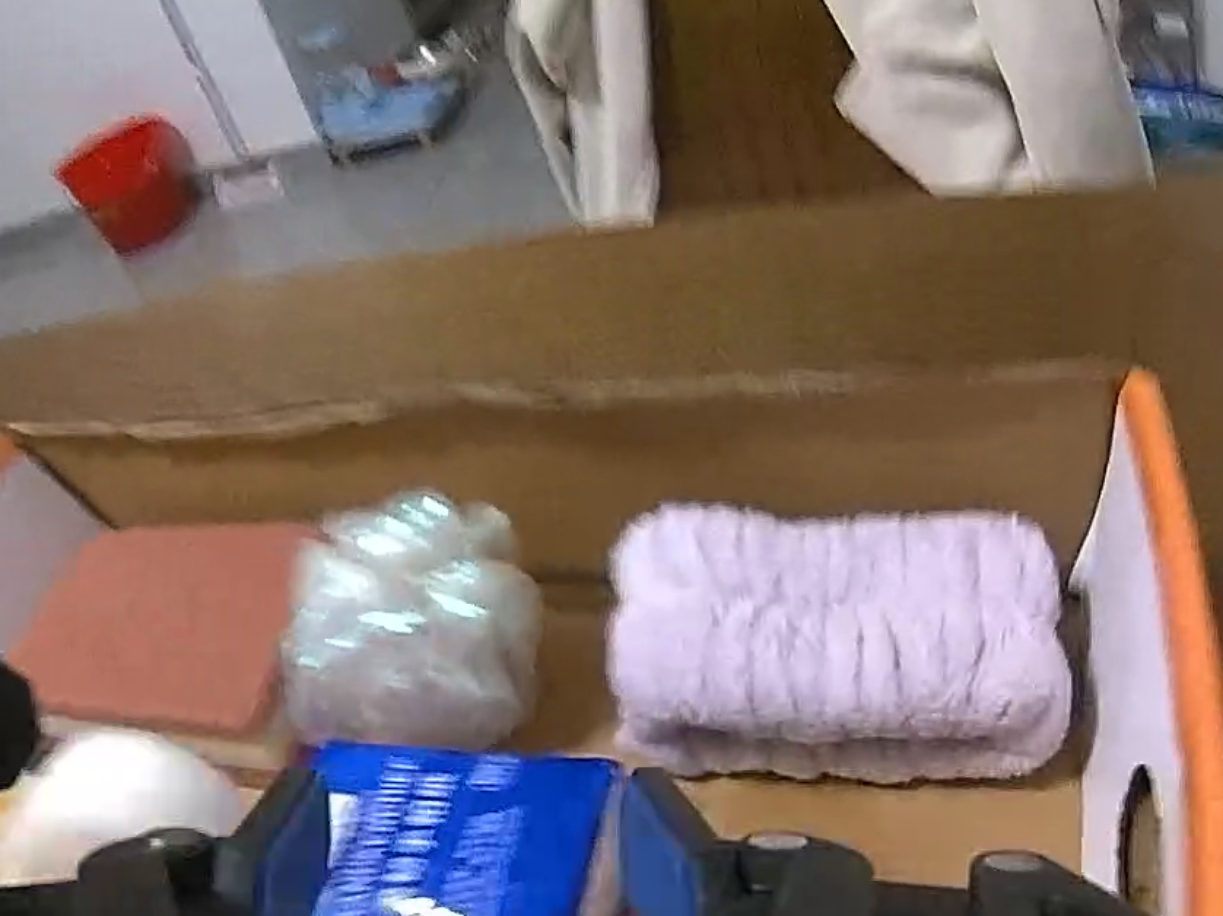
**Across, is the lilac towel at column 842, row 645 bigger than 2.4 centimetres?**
yep

